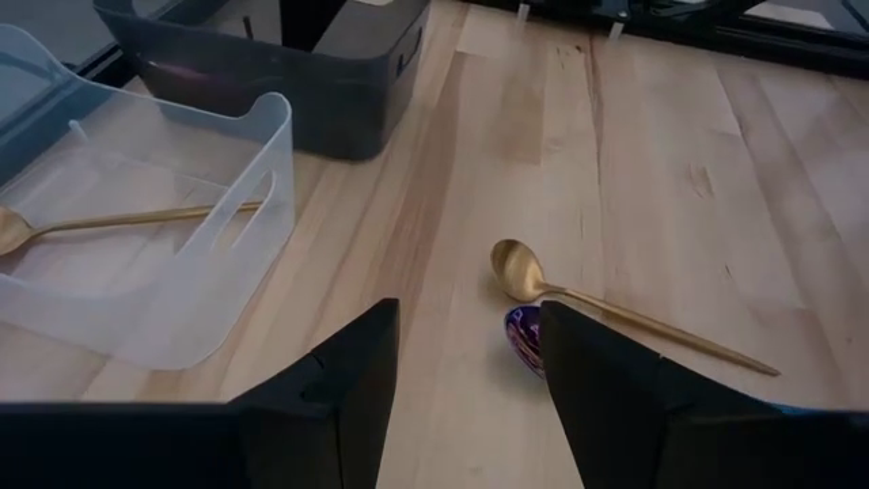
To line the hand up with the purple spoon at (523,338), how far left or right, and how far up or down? 3.2 cm right and 6.1 cm down
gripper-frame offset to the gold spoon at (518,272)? 3.6 cm right, 4.4 cm down and 13.9 cm forward
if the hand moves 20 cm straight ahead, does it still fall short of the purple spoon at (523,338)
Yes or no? no
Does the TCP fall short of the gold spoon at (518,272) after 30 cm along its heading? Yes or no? no
